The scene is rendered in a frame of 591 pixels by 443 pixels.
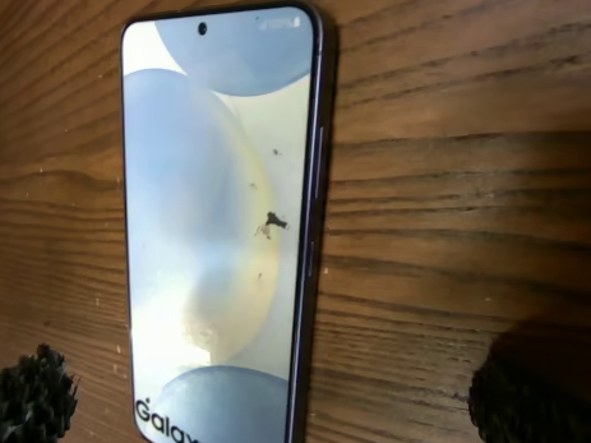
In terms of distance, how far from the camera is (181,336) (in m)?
0.142

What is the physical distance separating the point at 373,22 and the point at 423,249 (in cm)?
5.6

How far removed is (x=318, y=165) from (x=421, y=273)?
37 mm

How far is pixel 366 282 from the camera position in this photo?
0.111 meters

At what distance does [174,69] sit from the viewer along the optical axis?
121 millimetres

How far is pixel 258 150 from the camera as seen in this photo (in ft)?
0.363

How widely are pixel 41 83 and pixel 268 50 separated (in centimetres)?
12.4

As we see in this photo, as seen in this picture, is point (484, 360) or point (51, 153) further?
point (51, 153)

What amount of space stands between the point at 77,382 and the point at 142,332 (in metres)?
0.081

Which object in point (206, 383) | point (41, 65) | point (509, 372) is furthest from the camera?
point (41, 65)

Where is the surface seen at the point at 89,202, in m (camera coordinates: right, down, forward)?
(-0.085, -0.008, 0.170)

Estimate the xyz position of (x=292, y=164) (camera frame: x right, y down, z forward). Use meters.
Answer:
(-0.001, -0.015, 0.106)

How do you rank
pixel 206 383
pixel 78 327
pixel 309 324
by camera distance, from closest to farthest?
pixel 309 324 → pixel 206 383 → pixel 78 327

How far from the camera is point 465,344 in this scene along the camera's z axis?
101 mm

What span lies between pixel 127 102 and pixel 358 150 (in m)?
0.080

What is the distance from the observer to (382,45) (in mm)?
99

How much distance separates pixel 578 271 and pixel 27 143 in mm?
213

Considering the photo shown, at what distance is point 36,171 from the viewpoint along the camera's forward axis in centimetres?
18.7

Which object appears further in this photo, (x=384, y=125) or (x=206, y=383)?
(x=206, y=383)

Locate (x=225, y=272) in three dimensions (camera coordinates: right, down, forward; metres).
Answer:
(-0.021, 0.016, 0.126)

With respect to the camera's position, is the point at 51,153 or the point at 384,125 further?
the point at 51,153

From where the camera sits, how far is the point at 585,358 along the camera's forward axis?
88 millimetres

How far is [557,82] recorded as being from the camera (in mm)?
83
